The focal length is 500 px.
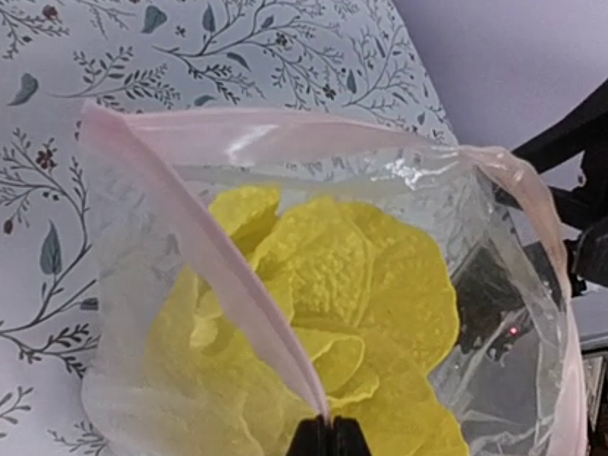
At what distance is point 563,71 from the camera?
0.63m

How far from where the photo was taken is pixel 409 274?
15.8 centimetres

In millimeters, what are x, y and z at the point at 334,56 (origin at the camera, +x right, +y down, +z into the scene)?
(34, -192, 536)

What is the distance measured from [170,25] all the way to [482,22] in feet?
1.65

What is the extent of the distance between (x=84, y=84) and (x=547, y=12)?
2.040ft

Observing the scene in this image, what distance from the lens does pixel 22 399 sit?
237 millimetres

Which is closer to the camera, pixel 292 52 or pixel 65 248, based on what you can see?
pixel 65 248

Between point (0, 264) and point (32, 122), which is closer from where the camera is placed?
point (0, 264)

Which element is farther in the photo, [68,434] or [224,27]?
[224,27]

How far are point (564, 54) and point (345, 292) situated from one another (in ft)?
2.14

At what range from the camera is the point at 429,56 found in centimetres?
74.2

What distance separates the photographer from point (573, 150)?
0.525 ft

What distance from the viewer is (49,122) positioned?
286mm

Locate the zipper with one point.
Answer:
(230, 264)

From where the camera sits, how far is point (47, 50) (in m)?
0.29

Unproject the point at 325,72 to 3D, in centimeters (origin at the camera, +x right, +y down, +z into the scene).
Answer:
(2.3, -16.5, 51.4)

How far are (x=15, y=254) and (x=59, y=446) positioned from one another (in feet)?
0.36

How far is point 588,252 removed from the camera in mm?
120
